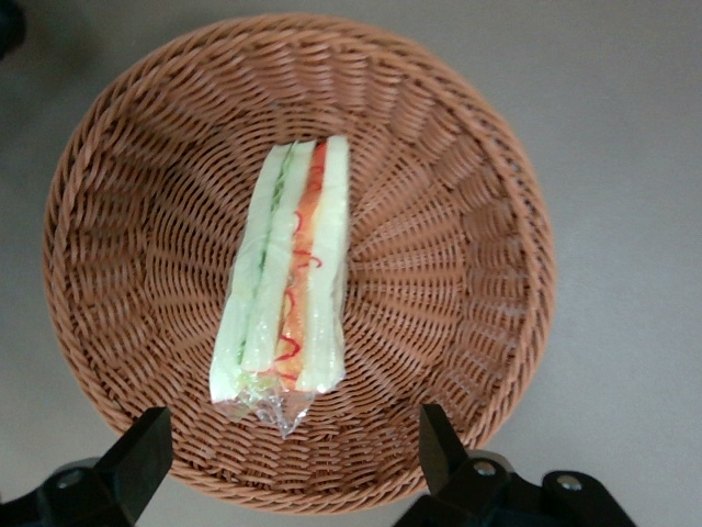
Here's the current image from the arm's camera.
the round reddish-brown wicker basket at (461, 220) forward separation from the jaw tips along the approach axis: 12.1 cm
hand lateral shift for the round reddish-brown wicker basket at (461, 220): right by 8.2 cm
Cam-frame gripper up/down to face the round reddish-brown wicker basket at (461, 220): up
